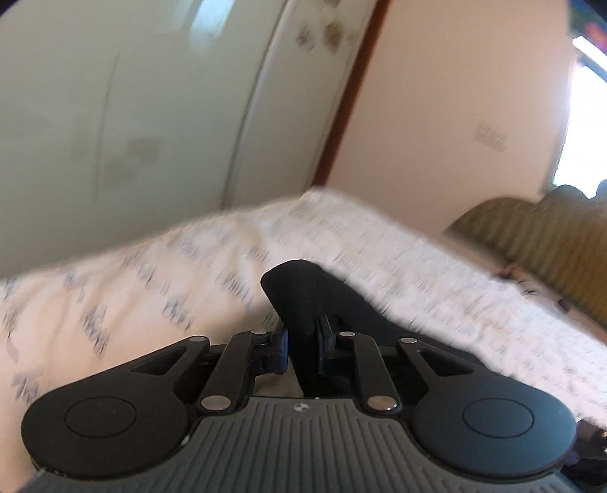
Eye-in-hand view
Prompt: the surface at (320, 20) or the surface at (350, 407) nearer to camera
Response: The surface at (350, 407)

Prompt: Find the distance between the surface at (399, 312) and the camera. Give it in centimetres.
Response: ~33.6cm

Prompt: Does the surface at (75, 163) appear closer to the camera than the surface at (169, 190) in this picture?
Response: Yes

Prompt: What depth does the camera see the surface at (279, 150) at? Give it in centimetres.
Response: ~110.5cm

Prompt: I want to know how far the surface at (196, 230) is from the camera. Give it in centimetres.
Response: ~33.5cm

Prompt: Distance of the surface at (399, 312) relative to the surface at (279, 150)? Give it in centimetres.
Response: ~93.9cm

